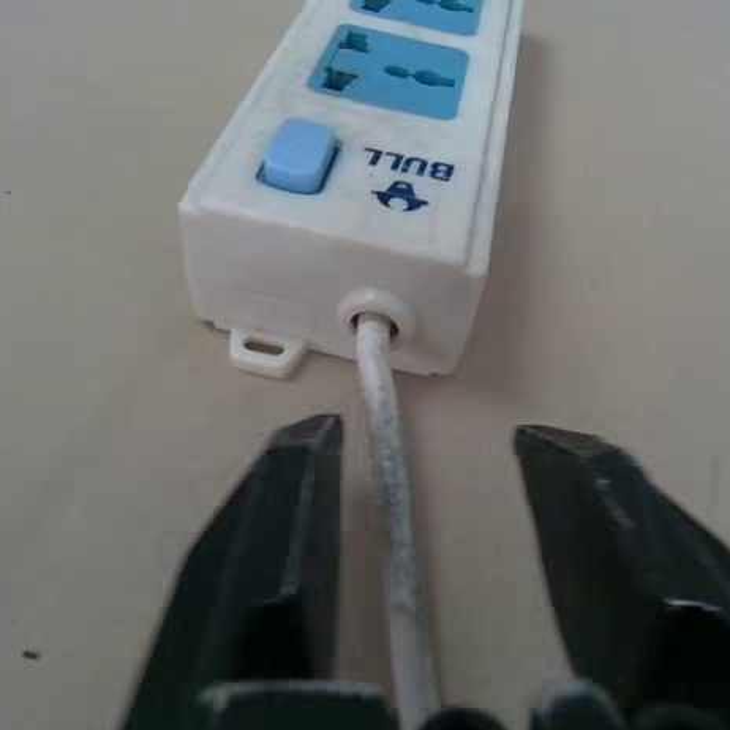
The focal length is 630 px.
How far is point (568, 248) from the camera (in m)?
0.177
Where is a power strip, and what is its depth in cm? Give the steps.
Position in the image: (338, 204)
Edge pixels: (204, 161), (495, 201)
Span in the image = sqrt((495 - 204)^2 + (201 - 161)^2) = 294 px
Real span: about 5.8 cm
Depth = focal length * real span / span in the image = 630 * 5.8 / 294 = 12.4 cm
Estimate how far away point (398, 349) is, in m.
0.135
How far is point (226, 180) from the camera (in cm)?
11.6
